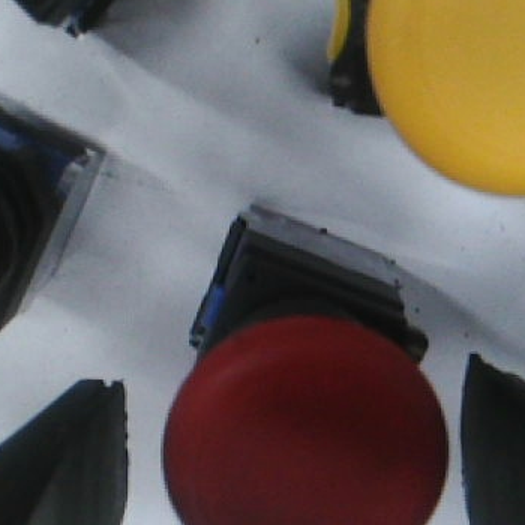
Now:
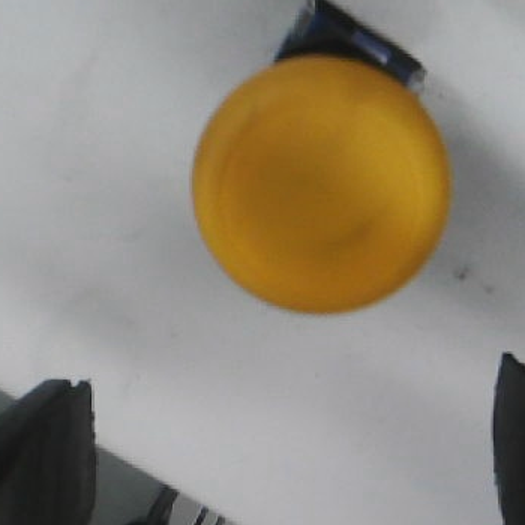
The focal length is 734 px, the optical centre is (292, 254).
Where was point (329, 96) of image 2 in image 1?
out of view
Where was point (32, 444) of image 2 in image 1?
on the gripper
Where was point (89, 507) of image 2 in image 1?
on the gripper
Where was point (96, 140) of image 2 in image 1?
out of view
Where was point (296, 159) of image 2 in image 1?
out of view
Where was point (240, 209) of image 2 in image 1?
out of view
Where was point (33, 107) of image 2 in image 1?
out of view
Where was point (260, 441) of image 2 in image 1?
out of view
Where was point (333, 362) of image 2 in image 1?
hidden
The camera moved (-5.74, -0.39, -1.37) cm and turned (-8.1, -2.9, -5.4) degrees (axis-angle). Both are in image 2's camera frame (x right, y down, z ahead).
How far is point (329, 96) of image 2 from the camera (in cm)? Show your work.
Match in image 1: out of view, so can't triangulate
Depth by eye: about 10.1 cm
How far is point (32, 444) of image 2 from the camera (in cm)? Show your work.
Match in image 1: it moves with the camera, so can't triangulate
Depth by eye: about 9.4 cm
